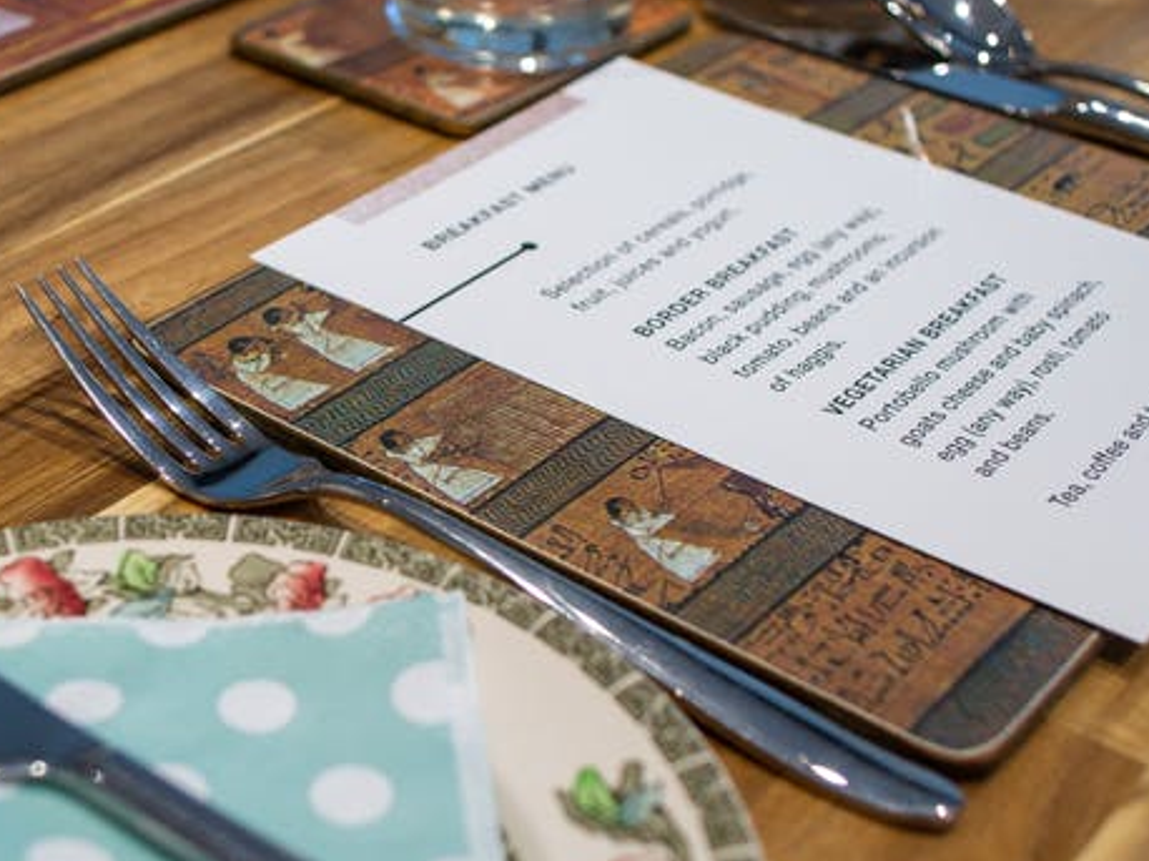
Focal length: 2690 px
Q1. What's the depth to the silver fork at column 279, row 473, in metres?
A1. 0.480

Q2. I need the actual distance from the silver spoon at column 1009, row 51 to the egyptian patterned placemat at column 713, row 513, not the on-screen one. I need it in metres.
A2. 0.221

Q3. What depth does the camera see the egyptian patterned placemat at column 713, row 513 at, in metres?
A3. 0.473

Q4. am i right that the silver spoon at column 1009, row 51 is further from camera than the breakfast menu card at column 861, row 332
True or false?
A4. true

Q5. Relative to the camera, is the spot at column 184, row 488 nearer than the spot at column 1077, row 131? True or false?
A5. true

